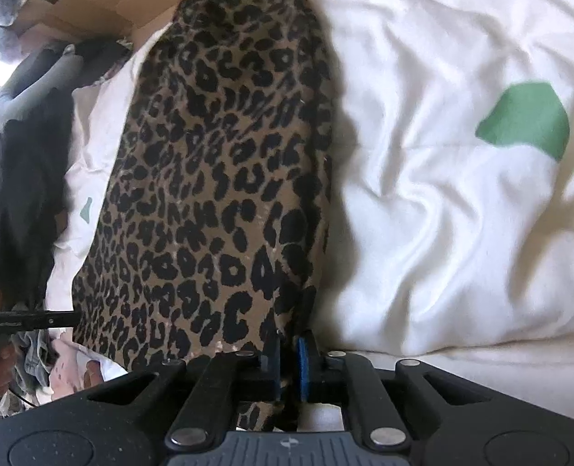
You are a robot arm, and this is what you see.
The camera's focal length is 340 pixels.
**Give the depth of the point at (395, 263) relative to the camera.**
5.5 in

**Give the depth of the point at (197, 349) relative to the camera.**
8.0 in

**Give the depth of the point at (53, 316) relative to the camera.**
13.8 in

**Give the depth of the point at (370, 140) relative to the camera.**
6.6 in

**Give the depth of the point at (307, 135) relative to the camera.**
7.0 in

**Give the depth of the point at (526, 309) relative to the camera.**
3.7 in

